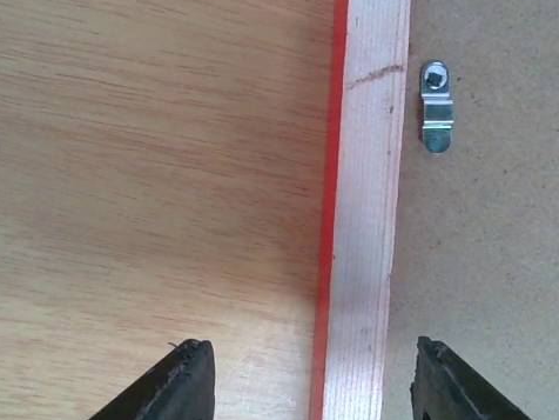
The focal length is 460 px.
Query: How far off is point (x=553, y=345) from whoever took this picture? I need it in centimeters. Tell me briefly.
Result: From the lens, point (x=553, y=345) is about 13.2cm away.
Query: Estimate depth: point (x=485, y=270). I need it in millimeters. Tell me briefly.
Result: The depth of point (x=485, y=270) is 129mm.
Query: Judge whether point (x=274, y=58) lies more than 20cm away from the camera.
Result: Nope.
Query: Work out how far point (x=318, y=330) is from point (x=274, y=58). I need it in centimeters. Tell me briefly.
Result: distance from point (x=318, y=330) to point (x=274, y=58) is roughly 7.6cm
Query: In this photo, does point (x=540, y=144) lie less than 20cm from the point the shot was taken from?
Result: Yep.
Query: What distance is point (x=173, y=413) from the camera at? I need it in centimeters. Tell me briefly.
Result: From where the picture was taken, point (x=173, y=413) is about 7.6cm away.
